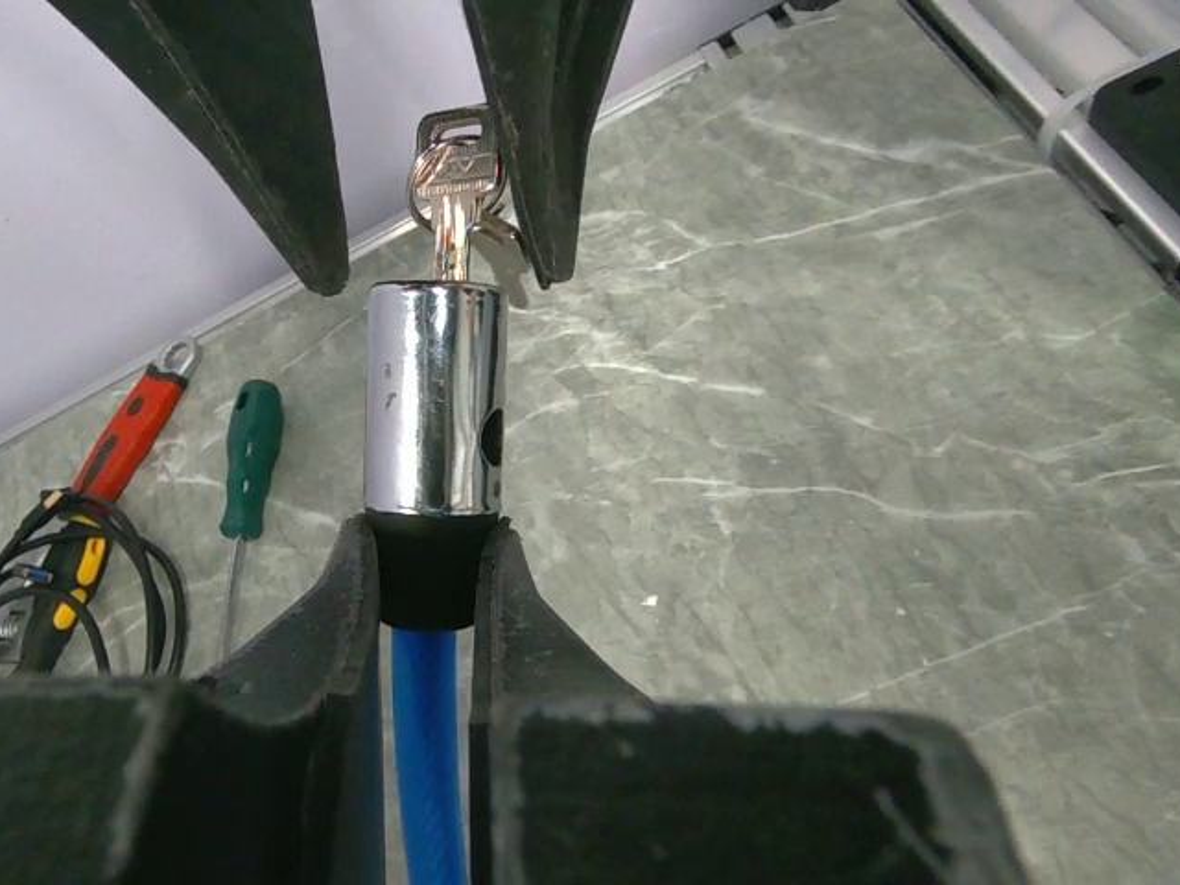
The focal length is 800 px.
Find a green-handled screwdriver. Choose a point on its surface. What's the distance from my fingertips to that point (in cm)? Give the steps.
Where the fingertips would meet: at (446, 541), depth ≈ 14.9 cm
Green-handled screwdriver: at (255, 428), depth ≈ 42.4 cm
Forward = object depth - fingertip depth = 42.4 - 14.9 = 27.5 cm
Right of the fingertips ≈ -11.3 cm
Down from the fingertips ≈ -2.7 cm
Total distance = √(forward² + right² + down²) = √(27.5² + (-11.3)² + (-2.7)²) = 29.9 cm
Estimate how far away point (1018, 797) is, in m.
0.242
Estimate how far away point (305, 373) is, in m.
0.457
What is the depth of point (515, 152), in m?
0.137
